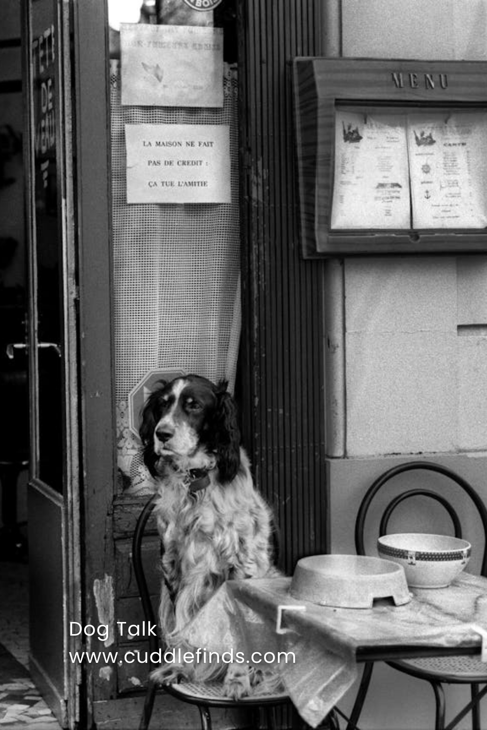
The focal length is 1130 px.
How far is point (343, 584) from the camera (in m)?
3.084
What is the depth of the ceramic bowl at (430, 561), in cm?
337.5
